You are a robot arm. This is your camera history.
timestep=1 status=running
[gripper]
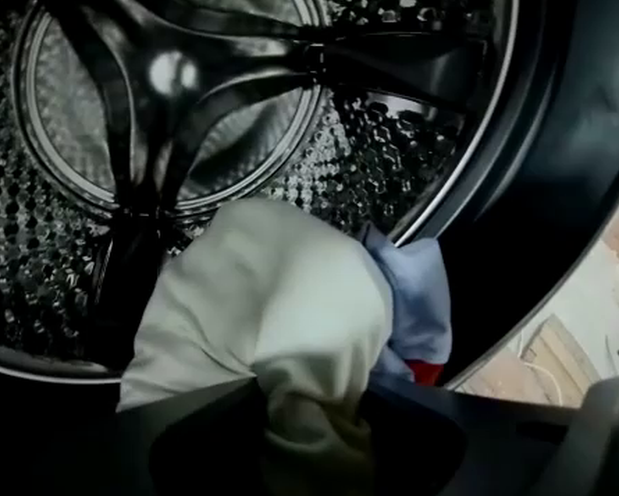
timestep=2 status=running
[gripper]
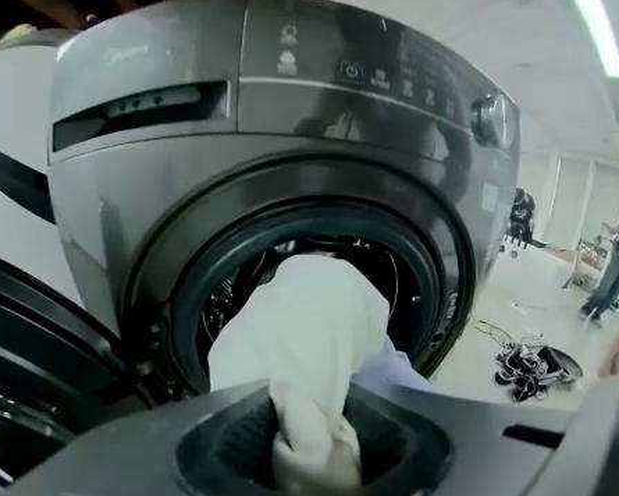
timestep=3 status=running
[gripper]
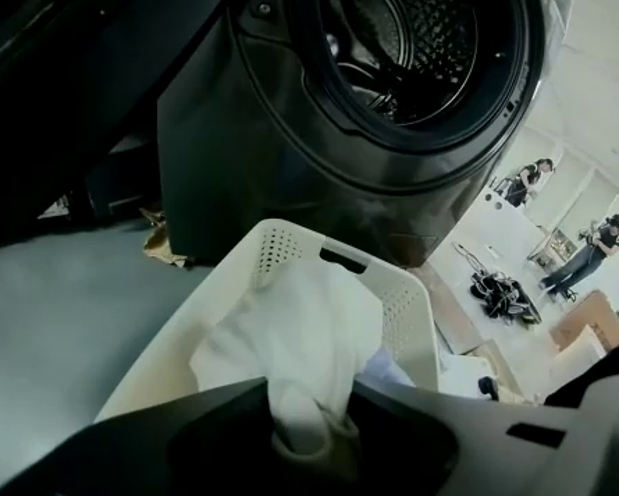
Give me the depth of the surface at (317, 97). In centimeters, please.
22.2 centimeters
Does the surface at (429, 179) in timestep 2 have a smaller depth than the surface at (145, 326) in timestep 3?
Yes
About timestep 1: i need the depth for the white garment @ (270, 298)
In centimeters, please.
9.2 centimeters
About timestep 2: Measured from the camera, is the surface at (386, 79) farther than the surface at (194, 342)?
No
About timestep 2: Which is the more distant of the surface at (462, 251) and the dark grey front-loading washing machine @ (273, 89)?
The surface at (462, 251)
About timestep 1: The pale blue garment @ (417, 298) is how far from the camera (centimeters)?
10.2 centimeters
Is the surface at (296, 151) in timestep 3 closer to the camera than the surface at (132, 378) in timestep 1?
No
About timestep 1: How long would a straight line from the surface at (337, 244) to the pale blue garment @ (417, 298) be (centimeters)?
5.4 centimeters
